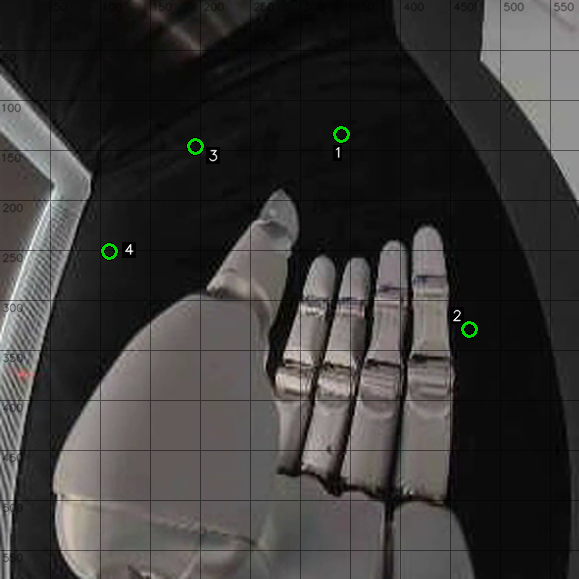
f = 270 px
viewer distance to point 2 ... 18.3in
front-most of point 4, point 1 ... Point 1
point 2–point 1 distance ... 21.0in
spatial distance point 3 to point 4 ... 22.0in
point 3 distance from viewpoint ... 40.3in
